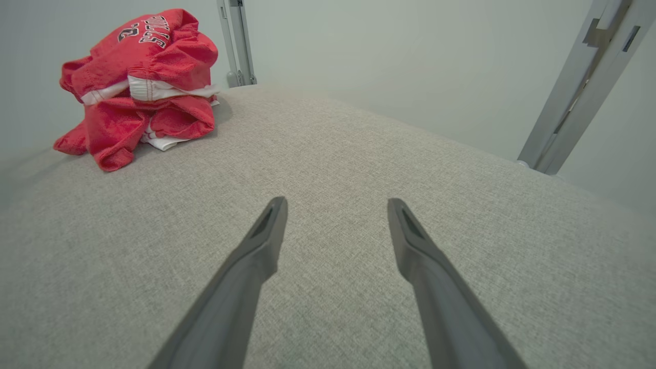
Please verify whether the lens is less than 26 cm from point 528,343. Yes
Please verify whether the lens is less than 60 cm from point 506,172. Yes
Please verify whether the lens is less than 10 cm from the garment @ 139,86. No
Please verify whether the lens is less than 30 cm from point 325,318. Yes
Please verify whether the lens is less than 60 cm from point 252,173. Yes
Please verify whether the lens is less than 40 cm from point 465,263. Yes
